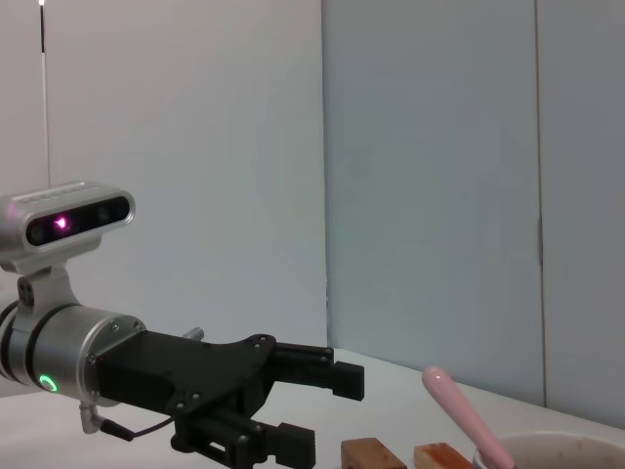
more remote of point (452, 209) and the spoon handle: point (452, 209)
